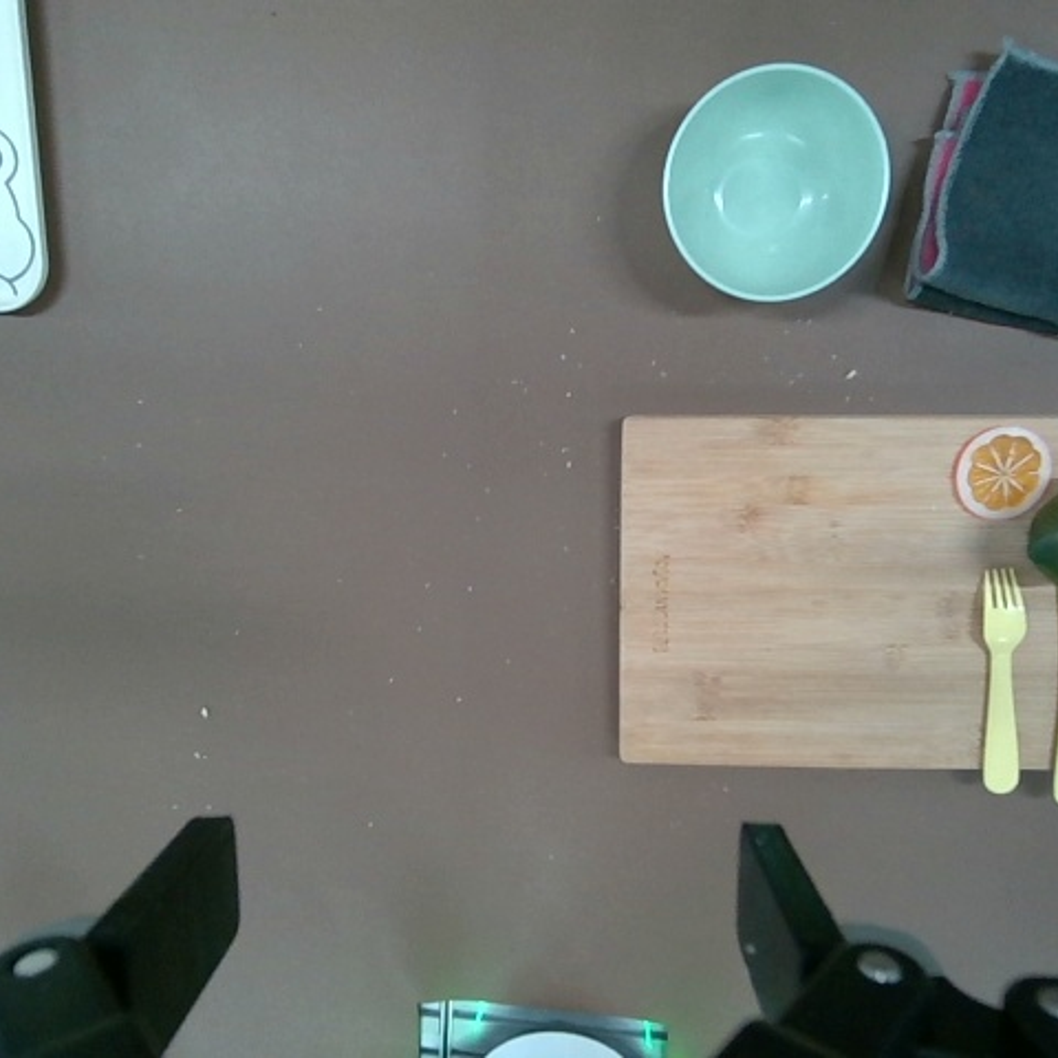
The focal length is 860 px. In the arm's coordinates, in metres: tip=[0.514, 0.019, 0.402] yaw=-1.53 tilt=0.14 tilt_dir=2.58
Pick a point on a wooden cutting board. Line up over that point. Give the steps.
Wooden cutting board: pixel (803, 560)
Going straight down, the gripper lands at: (577, 482)
Offset right in the image ≈ 0.144 m
Offset up in the image ≈ -0.048 m
Image right, in the arm's axes = (cos(yaw), sin(yaw)) = (cos(-1.53), sin(-1.53)) = (0.041, -0.999)
Image up, in the arm's axes = (-sin(yaw), cos(yaw)) = (0.999, 0.041)
Move = offset right * image right + offset up * image up = 0.144 * (0.041, -0.999) + (-0.048) * (0.999, 0.041) = (-0.042, -0.146) m
Goal = tip + move = (0.514, 0.019) + (-0.042, -0.146) = (0.472, -0.127) m
Distance to move = sqrt((-0.042)^2 + (-0.146)^2) = 0.152 m
Lined up before the move (within 0.02 m)? 0.152 >= 0.02, so no
